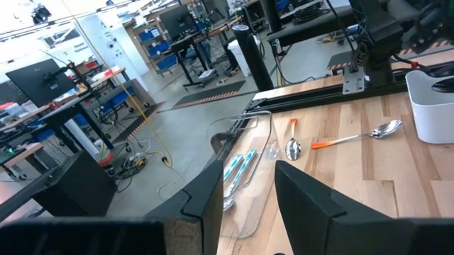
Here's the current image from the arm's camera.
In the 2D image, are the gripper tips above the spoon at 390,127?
No.
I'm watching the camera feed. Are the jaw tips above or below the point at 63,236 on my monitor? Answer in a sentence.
The jaw tips appear above the point at 63,236 in the frame.
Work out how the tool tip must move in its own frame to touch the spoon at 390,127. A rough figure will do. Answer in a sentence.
You'd move 301 mm to the right, 90 mm down and 320 mm forward.
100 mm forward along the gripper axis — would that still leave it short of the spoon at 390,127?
Yes
